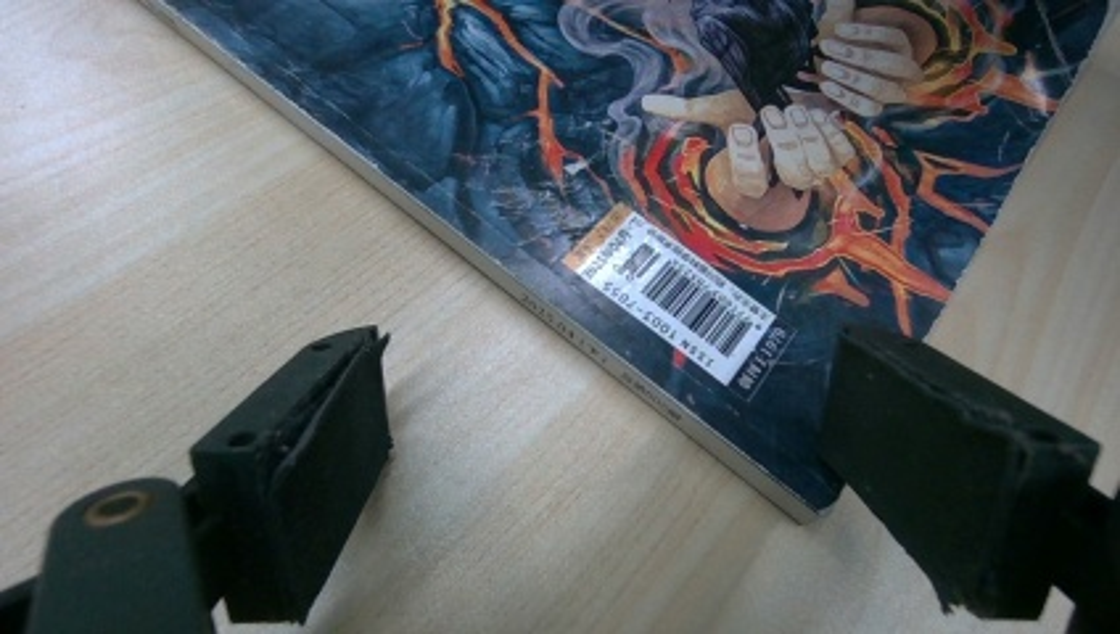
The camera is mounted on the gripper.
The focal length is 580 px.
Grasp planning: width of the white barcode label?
16 millimetres
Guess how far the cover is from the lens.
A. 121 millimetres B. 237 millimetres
A. 121 millimetres
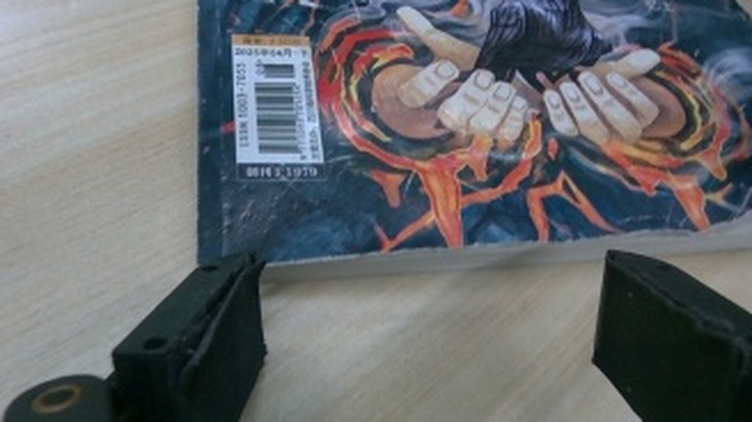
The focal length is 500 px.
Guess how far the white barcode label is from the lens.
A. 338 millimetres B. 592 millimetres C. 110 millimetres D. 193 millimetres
C. 110 millimetres
